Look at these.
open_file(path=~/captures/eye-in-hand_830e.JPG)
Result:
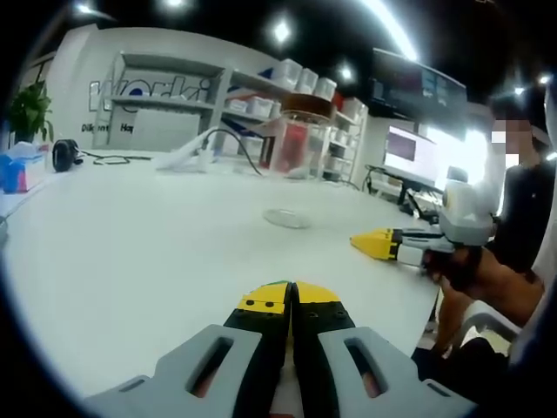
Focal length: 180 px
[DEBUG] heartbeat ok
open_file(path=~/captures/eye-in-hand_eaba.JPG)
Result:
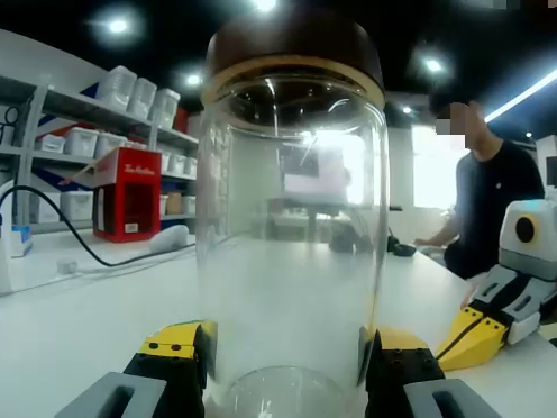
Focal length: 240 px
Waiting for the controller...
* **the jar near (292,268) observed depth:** 68 millimeters.
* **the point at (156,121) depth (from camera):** 2204 millimeters.
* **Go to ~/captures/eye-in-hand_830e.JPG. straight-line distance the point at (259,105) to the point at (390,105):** 1561 millimeters.
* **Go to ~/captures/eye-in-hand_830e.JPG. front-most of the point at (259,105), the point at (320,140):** The point at (320,140).
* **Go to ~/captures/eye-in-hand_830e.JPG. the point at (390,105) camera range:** 677 millimeters.
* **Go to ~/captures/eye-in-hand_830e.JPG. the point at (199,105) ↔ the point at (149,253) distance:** 1990 millimeters.
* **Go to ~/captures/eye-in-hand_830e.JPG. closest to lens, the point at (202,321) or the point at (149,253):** The point at (202,321).
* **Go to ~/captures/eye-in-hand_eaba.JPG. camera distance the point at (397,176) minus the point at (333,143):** 3916 millimeters.
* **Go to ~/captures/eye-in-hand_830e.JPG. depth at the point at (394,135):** 758 millimeters.
